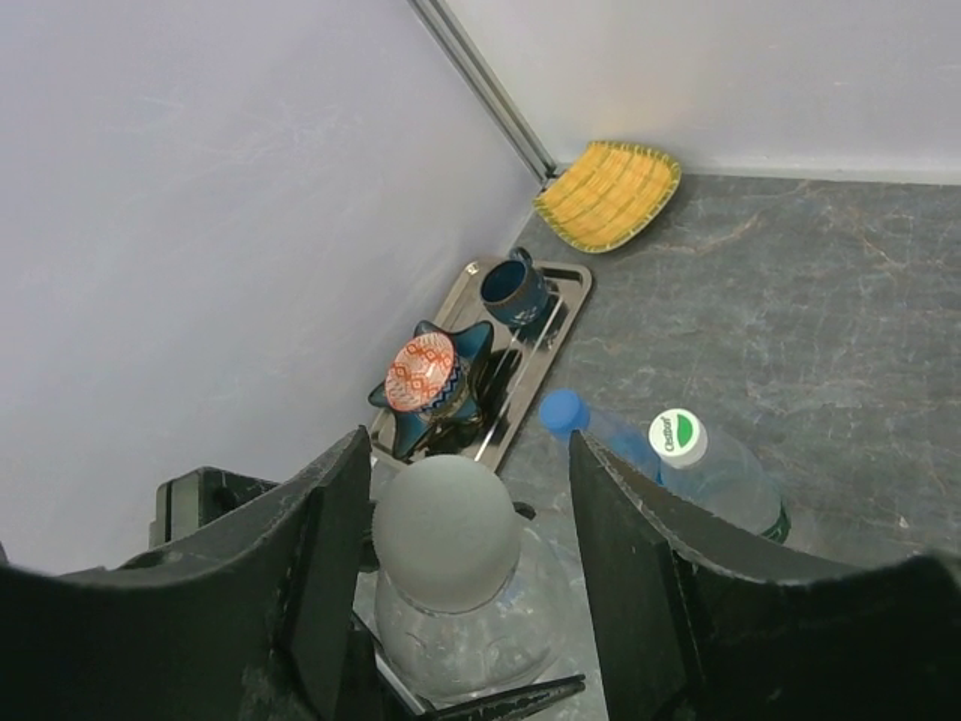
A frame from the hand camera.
The blue cap at (565, 413) vs. the plain white cap at (445, 518): which is farther from the gripper fingertips?
the blue cap

In the image, does the gripper appear to the left of the white-and-green cap at (676, 434)? (Y/N)
Y

The white-and-green cap at (676, 434) stays put while the plain white cap at (445, 518) is moved to it. Is that move closer to the camera or farther from the camera?
farther

